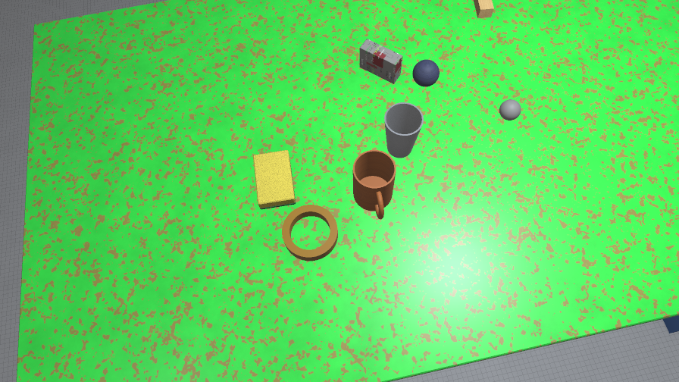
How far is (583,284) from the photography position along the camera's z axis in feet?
3.019

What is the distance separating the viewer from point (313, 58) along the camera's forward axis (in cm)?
114.8

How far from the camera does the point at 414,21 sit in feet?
3.882

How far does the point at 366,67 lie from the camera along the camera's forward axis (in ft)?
3.676

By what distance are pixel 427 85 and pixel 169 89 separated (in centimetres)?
56.2

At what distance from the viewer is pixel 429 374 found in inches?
57.29

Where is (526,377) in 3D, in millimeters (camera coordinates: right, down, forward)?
(528, 528, 1443)

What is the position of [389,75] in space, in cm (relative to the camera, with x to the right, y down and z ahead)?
(10.6, -24.8, 109.5)

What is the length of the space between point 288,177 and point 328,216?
112mm

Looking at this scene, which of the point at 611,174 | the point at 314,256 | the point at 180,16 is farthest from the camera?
the point at 180,16

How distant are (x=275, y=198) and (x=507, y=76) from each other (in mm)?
572

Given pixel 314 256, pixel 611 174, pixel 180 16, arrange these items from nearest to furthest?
pixel 314 256, pixel 611 174, pixel 180 16

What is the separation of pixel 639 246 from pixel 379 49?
631mm

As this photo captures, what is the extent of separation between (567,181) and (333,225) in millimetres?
470

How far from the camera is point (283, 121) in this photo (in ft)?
3.550

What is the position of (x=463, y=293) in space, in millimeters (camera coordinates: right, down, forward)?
(223, 185, 920)

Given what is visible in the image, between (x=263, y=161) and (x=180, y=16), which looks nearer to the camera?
(x=263, y=161)

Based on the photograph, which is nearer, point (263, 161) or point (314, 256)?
point (314, 256)

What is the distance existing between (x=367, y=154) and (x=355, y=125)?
6.26 inches

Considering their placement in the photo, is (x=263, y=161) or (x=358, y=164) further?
(x=263, y=161)

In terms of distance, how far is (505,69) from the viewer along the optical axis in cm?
112.0

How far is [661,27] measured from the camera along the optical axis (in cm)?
115.3

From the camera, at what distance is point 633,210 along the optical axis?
0.975m
